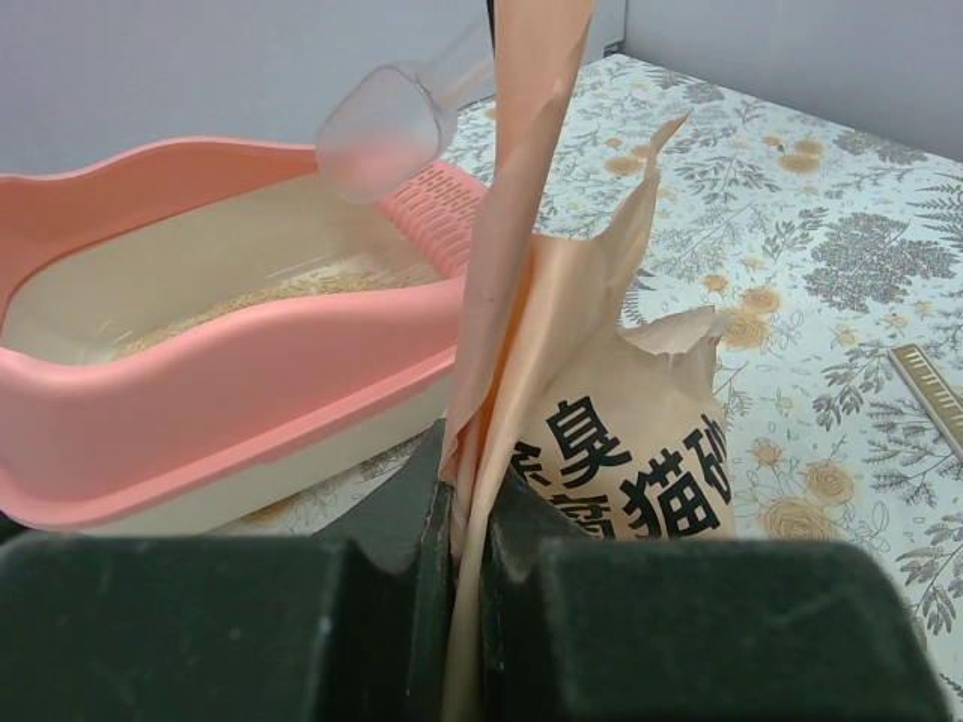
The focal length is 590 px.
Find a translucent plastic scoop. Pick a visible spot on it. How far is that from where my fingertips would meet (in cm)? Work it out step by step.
Where the fingertips would meet: at (464, 438), depth ≈ 14.9 cm
Translucent plastic scoop: at (396, 121), depth ≈ 32.2 cm
Ahead = object depth - fingertip depth = 32.2 - 14.9 = 17.3 cm
Right of the fingertips ≈ -3.9 cm
Down from the fingertips ≈ -15.3 cm
Distance = √(ahead² + right² + down²) = √(17.3² + (-3.9)² + (-15.3)²) = 23.4 cm
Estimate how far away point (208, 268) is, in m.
0.504
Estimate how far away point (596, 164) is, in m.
0.646
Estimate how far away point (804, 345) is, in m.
0.441
